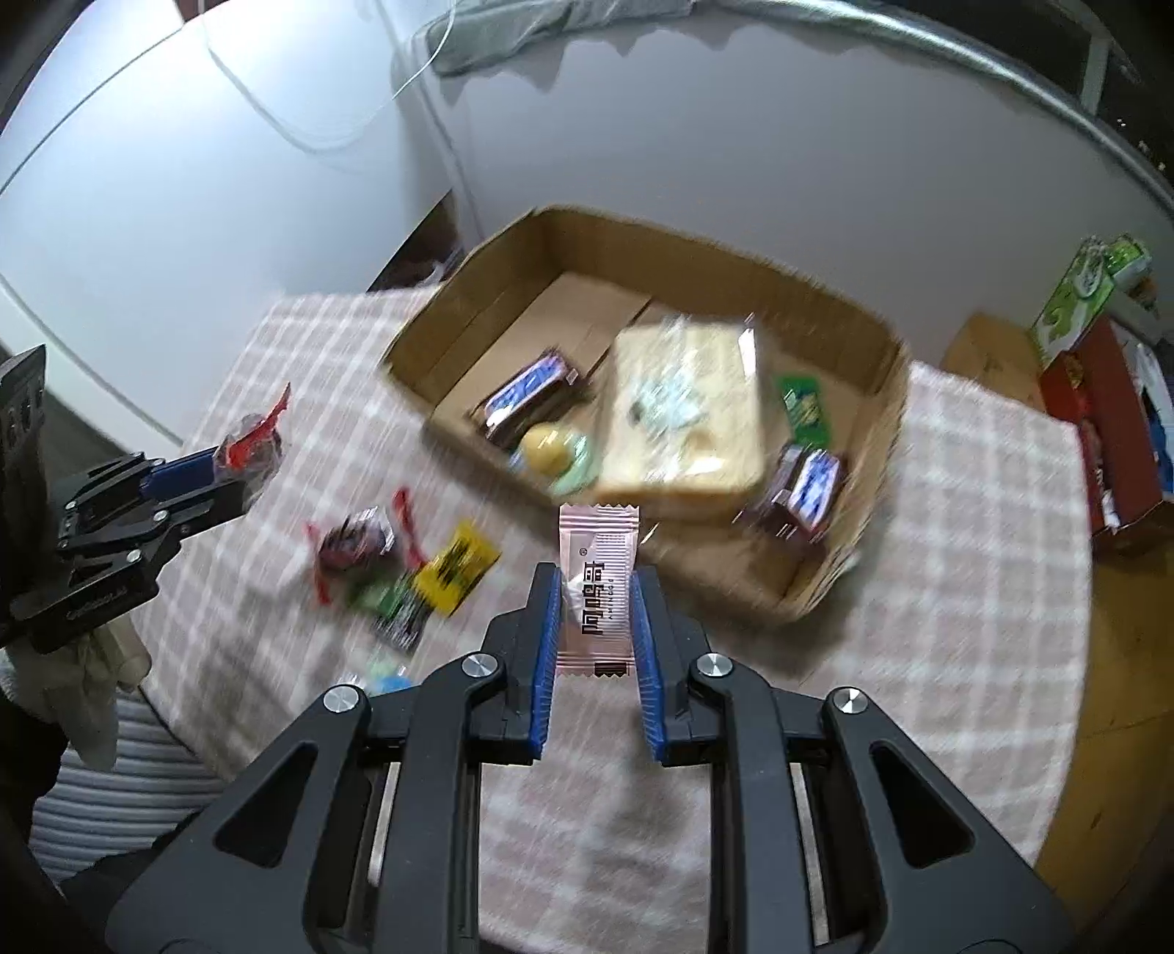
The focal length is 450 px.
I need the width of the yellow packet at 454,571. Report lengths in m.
I'd put it at 0.025 m.
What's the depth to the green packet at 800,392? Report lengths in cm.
The depth is 23.5 cm.
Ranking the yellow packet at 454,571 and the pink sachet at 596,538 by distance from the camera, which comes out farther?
It's the yellow packet.
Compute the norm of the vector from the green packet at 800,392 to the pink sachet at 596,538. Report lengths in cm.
I'd say 17.3 cm.
